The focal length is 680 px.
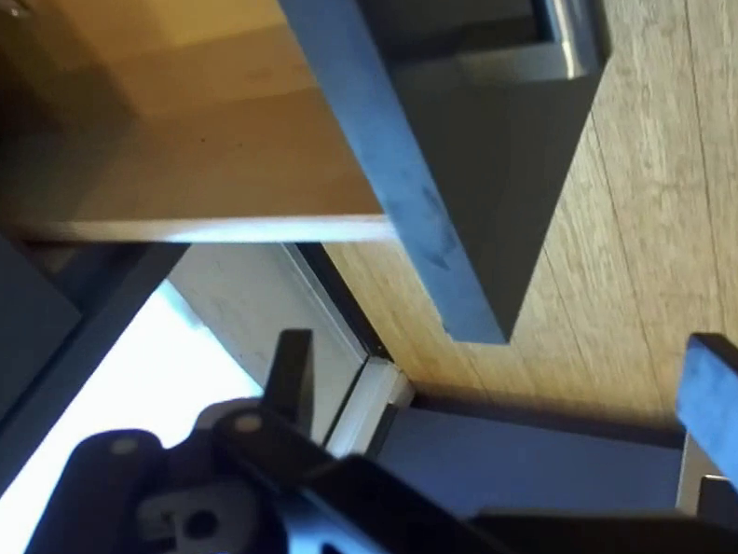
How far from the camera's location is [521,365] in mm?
1506

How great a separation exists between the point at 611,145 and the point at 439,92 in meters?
0.89

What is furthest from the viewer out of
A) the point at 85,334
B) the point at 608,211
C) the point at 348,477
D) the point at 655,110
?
the point at 608,211

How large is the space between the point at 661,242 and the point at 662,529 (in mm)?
1079

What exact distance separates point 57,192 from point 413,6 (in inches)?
10.88

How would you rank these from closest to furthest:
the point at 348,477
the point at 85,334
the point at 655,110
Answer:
1. the point at 348,477
2. the point at 85,334
3. the point at 655,110

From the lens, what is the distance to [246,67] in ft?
1.11

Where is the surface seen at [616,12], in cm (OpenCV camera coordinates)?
(30.4, -32.5, 84.5)

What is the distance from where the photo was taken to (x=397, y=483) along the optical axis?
0.304 ft

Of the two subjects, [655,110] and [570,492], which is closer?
[655,110]

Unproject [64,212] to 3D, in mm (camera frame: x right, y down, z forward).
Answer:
(-156, -33, 349)

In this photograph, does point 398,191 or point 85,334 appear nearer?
point 398,191

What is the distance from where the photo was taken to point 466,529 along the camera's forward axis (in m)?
0.08

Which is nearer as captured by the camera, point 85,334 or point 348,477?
point 348,477

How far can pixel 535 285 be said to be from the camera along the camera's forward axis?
4.216 ft

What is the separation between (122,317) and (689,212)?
0.90 meters

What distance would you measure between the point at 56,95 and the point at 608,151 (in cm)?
79.7

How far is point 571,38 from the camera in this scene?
0.16m

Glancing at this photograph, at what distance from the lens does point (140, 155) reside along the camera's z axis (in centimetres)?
36.0

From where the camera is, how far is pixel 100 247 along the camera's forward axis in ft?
1.21

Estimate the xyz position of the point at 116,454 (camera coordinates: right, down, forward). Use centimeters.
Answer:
(-3.8, 2.7, 10.4)

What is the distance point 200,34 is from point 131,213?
0.10 m

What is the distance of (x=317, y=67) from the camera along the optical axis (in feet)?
0.53
